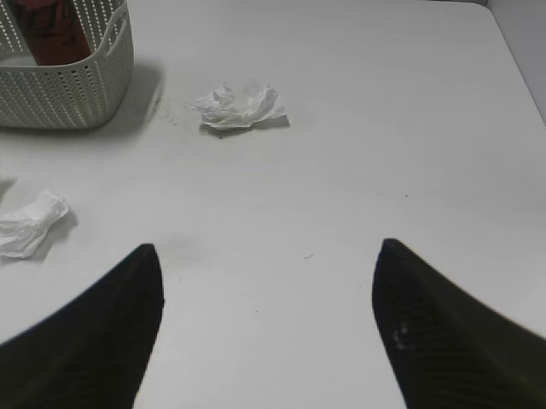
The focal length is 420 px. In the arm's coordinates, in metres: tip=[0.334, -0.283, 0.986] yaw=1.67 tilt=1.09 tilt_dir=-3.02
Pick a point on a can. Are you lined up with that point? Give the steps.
Can: pixel (51, 31)
Going straight down, the gripper lands: below the picture
Gap right in the picture ≈ -0.203 m
Gap up in the picture ≈ 0.308 m
Picture right, in the arm's axes = (cos(yaw), sin(yaw)) = (cos(1.67), sin(1.67)) = (-0.099, 0.995)
Picture up, in the arm's axes = (-sin(yaw), cos(yaw)) = (-0.995, -0.099)
Move = gap right · picture right + gap up · picture up = -0.203 · (-0.099, 0.995) + 0.308 · (-0.995, -0.099) = (-0.286, -0.232) m
Goal = tip + move = (0.334, -0.283) + (-0.286, -0.232) = (0.048, -0.515) m
Length of the move = √((-0.286)² + (-0.232)²) = 0.368 m
Lined up (within 0.02 m)? 0.368 ≥ 0.02, so no
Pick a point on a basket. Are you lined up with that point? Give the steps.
Basket: pixel (69, 93)
Going straight down, the gripper lands: below the picture
Gap right in the picture ≈ -0.186 m
Gap up in the picture ≈ 0.261 m
Picture right, in the arm's axes = (cos(yaw), sin(yaw)) = (cos(1.67), sin(1.67)) = (-0.099, 0.995)
Picture up, in the arm's axes = (-sin(yaw), cos(yaw)) = (-0.995, -0.099)
Move = gap right · picture right + gap up · picture up = -0.186 · (-0.099, 0.995) + 0.261 · (-0.995, -0.099) = (-0.241, -0.211) m
Goal = tip + move = (0.334, -0.283) + (-0.241, -0.211) = (0.093, -0.494) m
Length of the move = √((-0.241)² + (-0.211)²) = 0.320 m
Lined up (within 0.02 m)? 0.320 ≥ 0.02, so no
